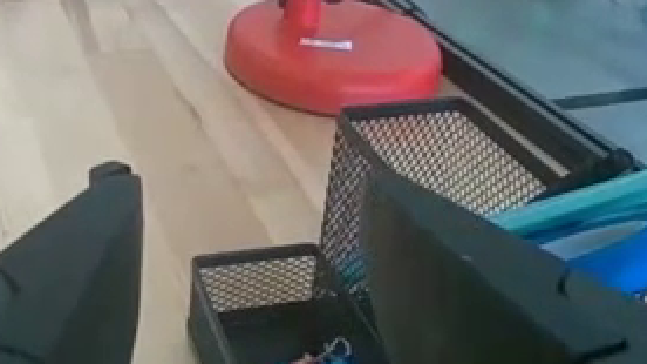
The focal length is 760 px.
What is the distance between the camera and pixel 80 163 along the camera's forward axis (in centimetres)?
40.5

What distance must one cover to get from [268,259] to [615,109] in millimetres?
2402

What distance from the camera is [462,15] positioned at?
301.8 cm

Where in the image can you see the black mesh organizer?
(352,325)

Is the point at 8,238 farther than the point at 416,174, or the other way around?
the point at 8,238

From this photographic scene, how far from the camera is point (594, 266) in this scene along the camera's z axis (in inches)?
6.39

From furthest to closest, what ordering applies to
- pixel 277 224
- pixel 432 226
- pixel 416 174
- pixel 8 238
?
pixel 277 224, pixel 8 238, pixel 416 174, pixel 432 226

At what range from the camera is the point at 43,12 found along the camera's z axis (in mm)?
561

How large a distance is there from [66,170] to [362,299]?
188mm

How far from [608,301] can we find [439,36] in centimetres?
51.3

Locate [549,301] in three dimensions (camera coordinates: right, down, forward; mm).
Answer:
(20, 10, 74)

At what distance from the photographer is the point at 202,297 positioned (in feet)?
0.95

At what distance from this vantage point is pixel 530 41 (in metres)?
2.89

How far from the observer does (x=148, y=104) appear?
0.47 m

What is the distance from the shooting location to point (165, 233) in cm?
36.9

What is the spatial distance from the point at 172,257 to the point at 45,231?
11.06 inches

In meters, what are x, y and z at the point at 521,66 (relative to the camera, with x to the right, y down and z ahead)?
(0.650, -0.392, 2.678)

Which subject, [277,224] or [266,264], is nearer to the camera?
[266,264]
